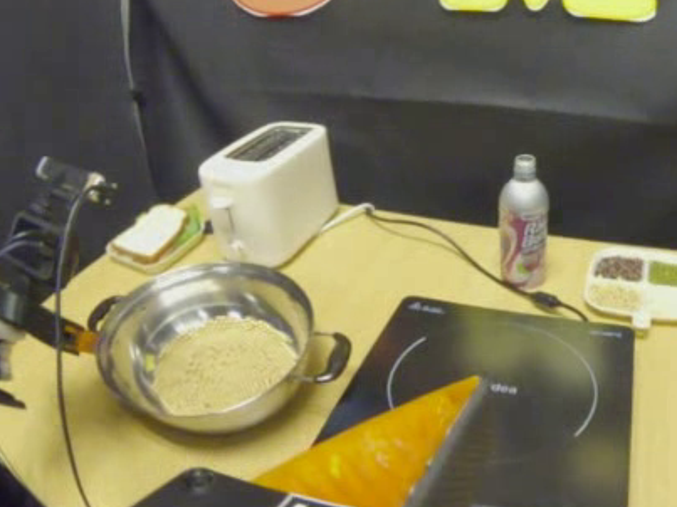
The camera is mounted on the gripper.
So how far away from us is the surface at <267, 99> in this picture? Roughly 1.090 metres.
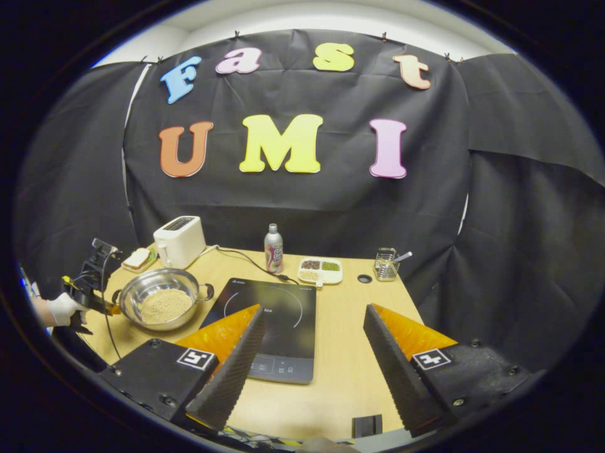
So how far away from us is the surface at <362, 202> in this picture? Roughly 0.839 metres.
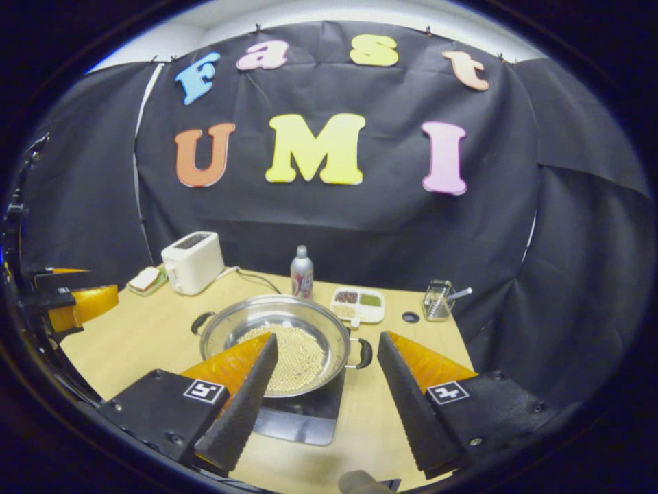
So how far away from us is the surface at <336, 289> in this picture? Roughly 0.735 metres.
